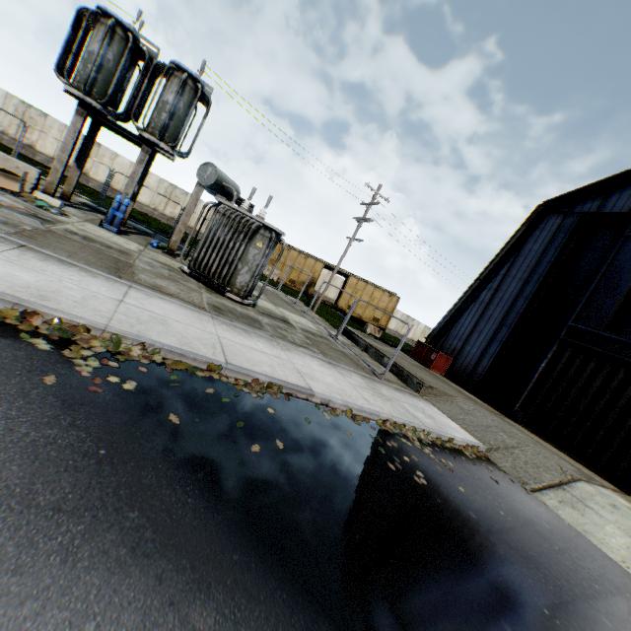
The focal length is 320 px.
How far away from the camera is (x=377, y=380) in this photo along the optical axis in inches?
419

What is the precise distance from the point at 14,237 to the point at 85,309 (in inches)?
124

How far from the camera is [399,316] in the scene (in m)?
44.4

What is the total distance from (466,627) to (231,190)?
12.6 m

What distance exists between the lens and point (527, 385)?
50.0 ft

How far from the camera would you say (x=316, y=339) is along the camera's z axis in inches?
480

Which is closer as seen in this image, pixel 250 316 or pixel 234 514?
pixel 234 514

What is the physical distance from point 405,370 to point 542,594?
8.91 metres

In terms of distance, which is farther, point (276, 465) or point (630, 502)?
point (630, 502)

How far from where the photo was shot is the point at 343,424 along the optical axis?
6.14 m

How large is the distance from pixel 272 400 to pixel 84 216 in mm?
11774

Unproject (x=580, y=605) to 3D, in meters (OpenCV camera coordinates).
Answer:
(3.61, 3.96, 4.30)

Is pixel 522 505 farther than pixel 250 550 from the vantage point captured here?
Yes

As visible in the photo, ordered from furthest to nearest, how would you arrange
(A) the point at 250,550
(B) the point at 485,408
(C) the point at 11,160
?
1. (B) the point at 485,408
2. (C) the point at 11,160
3. (A) the point at 250,550

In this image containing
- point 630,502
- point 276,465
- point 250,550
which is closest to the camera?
point 250,550

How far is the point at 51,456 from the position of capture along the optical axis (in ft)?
8.29

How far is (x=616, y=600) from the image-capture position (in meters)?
4.95

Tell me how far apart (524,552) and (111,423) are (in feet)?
20.2

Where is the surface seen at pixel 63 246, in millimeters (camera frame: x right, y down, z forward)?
(-5751, -1564, 7203)

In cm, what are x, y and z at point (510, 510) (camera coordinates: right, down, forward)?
(387, 387, 627)

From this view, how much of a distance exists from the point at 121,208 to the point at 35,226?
467cm

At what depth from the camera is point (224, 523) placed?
275cm

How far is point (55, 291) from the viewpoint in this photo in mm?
4867
